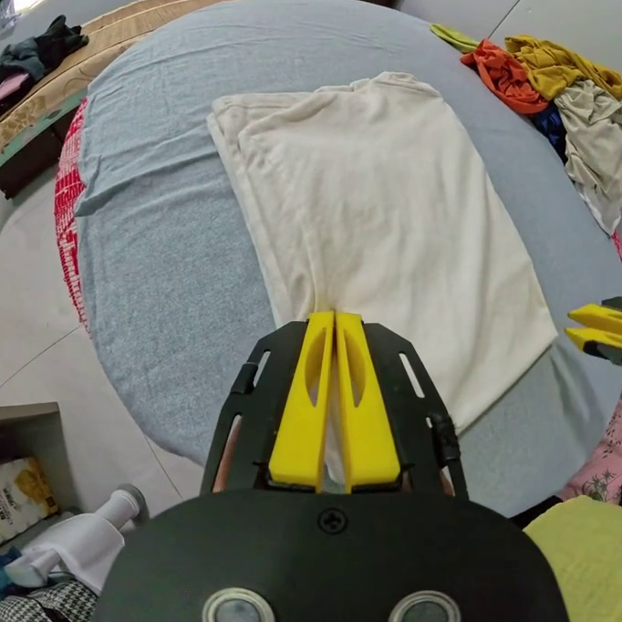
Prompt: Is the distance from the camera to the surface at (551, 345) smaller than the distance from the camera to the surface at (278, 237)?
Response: No.

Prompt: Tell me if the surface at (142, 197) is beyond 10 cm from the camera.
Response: Yes.

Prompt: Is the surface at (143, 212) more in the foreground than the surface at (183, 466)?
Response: Yes.

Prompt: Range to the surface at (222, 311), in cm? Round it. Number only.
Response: 23

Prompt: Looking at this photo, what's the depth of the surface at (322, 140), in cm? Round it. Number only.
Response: 27

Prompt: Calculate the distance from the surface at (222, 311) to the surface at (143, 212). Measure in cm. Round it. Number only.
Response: 15

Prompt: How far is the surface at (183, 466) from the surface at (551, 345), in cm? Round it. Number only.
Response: 141

